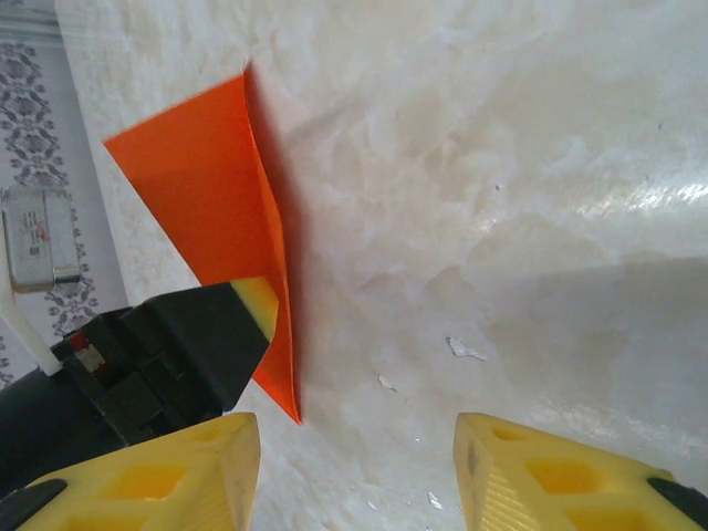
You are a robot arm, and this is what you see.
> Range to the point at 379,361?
7.8 inches
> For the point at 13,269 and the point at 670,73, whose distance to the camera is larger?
the point at 13,269
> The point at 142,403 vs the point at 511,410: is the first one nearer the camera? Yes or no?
no
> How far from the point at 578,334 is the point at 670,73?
2.7 inches
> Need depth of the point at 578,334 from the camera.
4.8 inches
